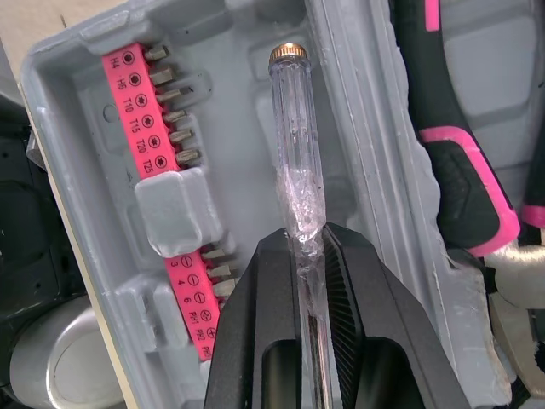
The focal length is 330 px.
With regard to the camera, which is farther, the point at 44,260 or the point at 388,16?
the point at 44,260

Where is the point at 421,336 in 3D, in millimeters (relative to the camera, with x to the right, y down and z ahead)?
(27, 24, 60)

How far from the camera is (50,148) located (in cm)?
12.9

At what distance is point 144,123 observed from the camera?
12.3 centimetres

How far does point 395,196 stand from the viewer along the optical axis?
10.9 centimetres

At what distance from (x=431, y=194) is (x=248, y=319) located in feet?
0.247

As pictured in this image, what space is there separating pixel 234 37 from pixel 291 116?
0.042 meters

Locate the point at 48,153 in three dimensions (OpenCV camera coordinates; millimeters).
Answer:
(-88, -20, 130)

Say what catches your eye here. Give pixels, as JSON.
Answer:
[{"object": "clear-handled screwdriver", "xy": [295, 144]}]

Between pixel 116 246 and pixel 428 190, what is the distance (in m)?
0.124

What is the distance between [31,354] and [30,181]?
0.419ft

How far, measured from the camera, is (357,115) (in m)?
0.106

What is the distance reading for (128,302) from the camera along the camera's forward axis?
0.464 ft

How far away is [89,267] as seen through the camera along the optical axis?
0.449 ft

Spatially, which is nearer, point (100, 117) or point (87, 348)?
point (100, 117)

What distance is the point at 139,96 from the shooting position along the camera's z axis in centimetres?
12.2

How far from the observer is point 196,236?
12.5cm
